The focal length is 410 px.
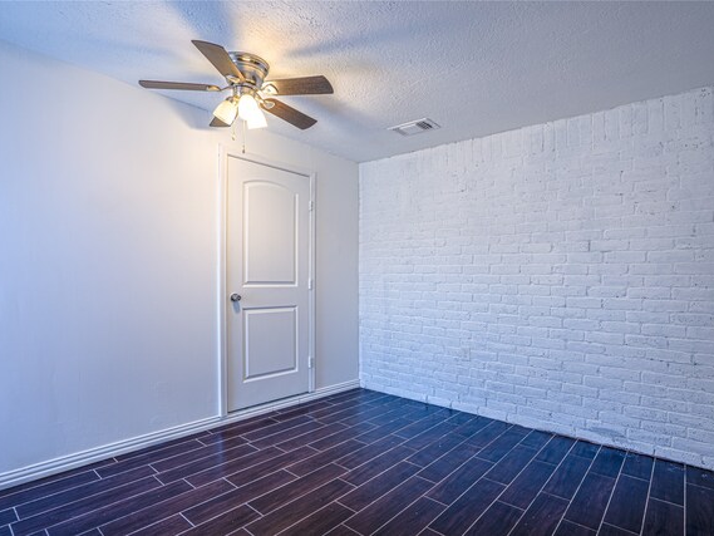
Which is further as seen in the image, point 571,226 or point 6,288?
point 571,226

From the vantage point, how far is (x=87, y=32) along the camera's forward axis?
210 cm

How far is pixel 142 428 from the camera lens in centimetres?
273

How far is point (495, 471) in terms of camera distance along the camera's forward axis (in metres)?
2.42

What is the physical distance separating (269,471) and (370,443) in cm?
73

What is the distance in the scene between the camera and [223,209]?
3141mm

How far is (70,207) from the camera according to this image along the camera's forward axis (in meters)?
2.44

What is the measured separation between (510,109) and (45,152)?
2.92m

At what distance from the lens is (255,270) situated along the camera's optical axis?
340 cm

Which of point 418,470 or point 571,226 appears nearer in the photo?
point 418,470

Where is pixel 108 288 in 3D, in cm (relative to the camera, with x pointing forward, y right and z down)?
(258, -153, 12)

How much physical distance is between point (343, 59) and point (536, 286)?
211cm

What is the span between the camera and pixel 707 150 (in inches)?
96.1

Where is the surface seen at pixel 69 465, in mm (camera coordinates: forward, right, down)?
(2422, -1656, 1137)

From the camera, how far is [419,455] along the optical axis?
2.65 meters

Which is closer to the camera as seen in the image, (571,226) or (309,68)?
(309,68)

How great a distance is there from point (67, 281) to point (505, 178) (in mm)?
3116

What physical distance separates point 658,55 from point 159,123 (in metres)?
3.02

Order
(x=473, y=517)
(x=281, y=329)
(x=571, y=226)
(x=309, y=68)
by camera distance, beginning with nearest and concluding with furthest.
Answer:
(x=473, y=517) < (x=309, y=68) < (x=571, y=226) < (x=281, y=329)

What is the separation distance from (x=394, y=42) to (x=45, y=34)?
5.82 ft

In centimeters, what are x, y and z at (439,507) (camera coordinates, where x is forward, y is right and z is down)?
(205, 42, 120)

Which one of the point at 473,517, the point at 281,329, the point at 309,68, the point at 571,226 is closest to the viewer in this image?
the point at 473,517

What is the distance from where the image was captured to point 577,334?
290 centimetres
